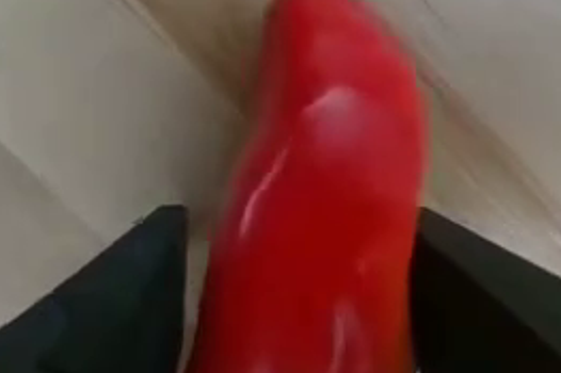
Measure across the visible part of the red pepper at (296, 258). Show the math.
Real size ≈ 2.4 cm
Endpoints: (216, 241), (406, 282)
Size in pixels = √((406 - 216)² + (282 - 241)²) = 194 px
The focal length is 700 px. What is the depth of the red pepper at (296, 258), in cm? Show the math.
Distance from the camera = focal length · real size / size in pixels = 700 · 2.4 / 194 = 8.7 cm
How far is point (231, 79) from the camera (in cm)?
10.3
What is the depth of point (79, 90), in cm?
10.4
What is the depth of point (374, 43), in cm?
8.3
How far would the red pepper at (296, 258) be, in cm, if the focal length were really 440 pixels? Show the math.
Distance from the camera = focal length · real size / size in pixels = 440 · 2.4 / 194 = 5.4 cm
